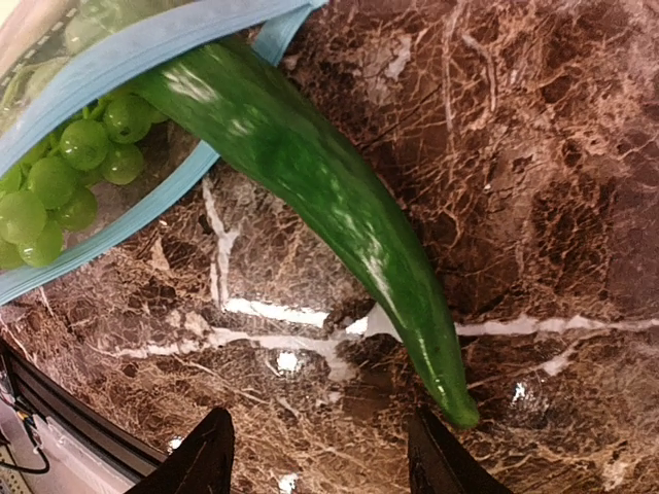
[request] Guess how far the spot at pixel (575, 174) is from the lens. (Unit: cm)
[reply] 8.2
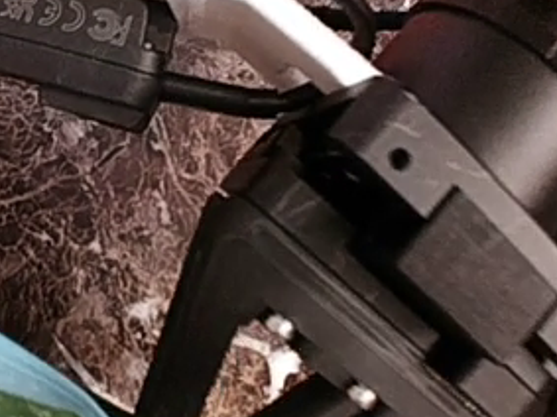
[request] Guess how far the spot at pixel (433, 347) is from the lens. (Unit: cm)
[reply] 12.0
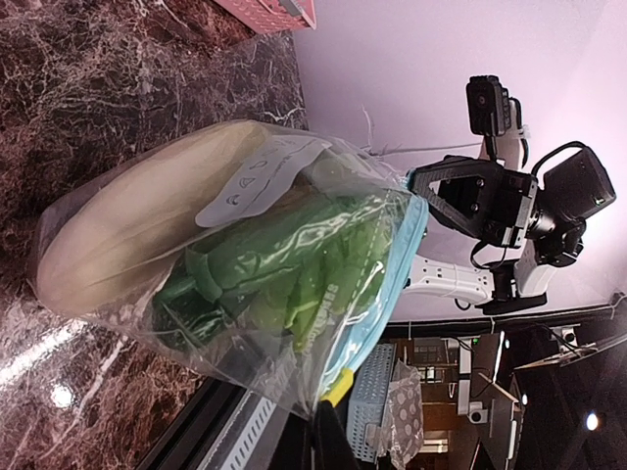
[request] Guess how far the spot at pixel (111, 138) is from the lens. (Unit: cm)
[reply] 18.9
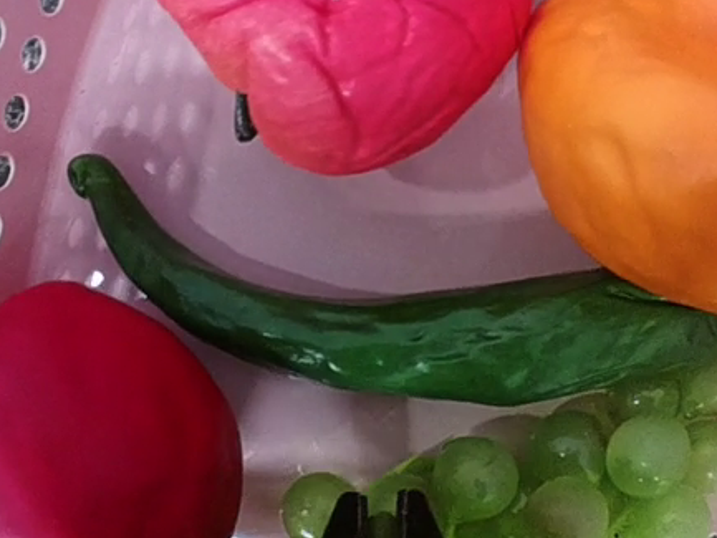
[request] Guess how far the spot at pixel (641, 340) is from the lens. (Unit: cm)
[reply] 10.1
